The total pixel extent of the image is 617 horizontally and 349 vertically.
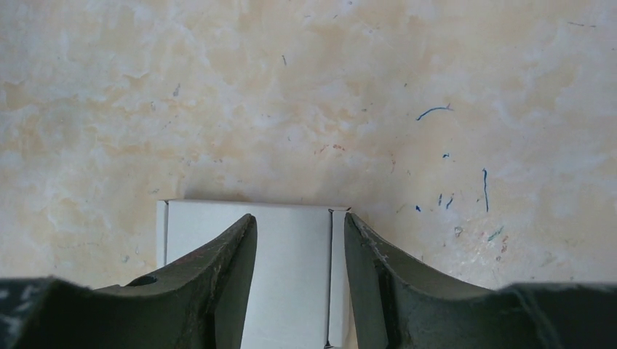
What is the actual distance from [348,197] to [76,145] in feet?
0.81

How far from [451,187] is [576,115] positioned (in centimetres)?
7.3

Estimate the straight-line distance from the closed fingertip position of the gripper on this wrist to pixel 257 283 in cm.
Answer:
7.0

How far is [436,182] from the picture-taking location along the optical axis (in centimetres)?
18.8

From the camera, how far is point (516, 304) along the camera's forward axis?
0.110 ft

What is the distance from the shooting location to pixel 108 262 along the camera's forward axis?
26.5 cm

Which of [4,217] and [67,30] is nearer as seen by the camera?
[67,30]

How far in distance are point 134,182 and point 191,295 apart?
0.743 feet

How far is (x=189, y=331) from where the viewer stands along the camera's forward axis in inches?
2.48

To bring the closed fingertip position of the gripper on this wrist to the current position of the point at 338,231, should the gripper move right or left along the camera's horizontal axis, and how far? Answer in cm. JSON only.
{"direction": "right", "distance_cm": 2.1}

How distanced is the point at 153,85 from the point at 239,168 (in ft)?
0.34

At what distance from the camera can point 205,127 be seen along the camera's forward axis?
0.775ft

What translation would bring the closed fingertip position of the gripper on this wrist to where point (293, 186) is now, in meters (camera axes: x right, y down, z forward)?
(-0.006, -0.014, 0.066)

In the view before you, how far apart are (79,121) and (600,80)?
0.37 metres

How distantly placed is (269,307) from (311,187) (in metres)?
0.08

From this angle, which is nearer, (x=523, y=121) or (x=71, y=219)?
(x=523, y=121)

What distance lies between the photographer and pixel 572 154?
0.17 meters

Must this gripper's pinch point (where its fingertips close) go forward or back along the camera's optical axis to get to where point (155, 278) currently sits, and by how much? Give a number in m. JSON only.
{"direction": "back", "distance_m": 0.073}

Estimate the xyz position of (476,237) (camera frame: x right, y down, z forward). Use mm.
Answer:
(97, 35, 181)

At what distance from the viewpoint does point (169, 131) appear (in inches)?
9.69

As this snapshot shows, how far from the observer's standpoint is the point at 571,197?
0.17 m

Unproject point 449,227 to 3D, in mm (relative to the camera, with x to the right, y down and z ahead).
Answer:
(83, 30, 185)

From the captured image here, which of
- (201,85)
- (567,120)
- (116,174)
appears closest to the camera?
(567,120)

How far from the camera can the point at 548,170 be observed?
0.17 metres

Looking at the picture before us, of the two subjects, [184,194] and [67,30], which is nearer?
[184,194]

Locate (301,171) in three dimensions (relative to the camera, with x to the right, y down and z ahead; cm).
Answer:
(-0.5, -0.4, 21.3)

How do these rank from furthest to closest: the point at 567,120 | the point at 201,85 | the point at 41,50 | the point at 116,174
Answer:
the point at 41,50, the point at 116,174, the point at 201,85, the point at 567,120
